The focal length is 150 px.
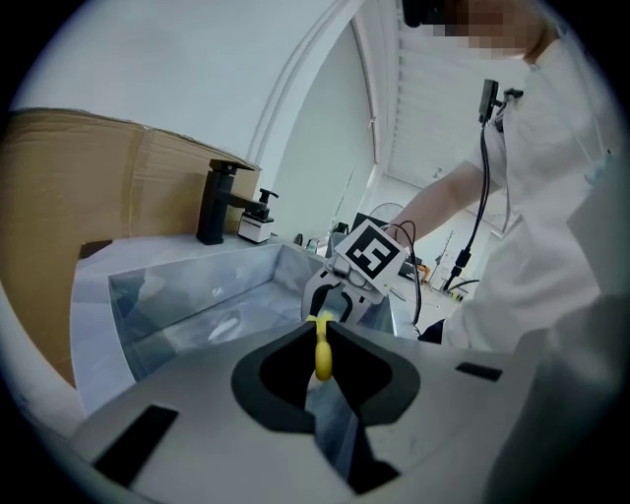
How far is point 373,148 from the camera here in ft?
8.706

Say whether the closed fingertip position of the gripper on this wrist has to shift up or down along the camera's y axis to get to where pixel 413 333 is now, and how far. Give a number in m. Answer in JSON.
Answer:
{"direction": "down", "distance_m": 0.090}

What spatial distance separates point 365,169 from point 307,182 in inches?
87.20

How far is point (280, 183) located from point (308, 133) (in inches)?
16.73

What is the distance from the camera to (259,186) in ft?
1.460

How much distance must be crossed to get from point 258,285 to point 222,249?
18.6cm

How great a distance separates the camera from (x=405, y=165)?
11.558ft

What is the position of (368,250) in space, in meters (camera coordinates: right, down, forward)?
(0.065, 0.000, 0.185)

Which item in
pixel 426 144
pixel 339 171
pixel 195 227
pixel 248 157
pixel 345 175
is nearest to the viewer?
pixel 195 227

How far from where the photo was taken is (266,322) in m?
0.305

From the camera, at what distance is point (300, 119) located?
0.743 meters

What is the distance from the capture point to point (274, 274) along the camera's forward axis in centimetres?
48.0

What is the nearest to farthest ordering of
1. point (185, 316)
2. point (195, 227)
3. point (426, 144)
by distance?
point (185, 316) → point (195, 227) → point (426, 144)

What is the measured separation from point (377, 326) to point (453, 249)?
183.55 inches

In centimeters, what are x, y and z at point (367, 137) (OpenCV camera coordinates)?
(81.8, -185.7, 202.5)

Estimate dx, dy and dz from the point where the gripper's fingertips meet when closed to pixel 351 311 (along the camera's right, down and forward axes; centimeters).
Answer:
(4.4, 4.1, 10.5)

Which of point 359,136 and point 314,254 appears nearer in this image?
point 314,254

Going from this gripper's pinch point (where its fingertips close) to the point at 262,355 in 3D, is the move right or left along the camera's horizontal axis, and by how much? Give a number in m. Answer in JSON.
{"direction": "left", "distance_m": 0.033}

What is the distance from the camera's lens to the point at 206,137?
9.75 inches

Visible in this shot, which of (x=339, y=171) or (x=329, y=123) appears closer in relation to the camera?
(x=329, y=123)

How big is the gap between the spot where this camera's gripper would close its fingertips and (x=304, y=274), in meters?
0.337

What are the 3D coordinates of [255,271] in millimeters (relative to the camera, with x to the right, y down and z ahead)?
(-170, 57, 386)

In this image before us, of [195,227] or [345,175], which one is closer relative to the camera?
[195,227]

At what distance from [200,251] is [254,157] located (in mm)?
327

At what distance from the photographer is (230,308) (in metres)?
0.304

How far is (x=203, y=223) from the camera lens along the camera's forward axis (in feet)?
0.855
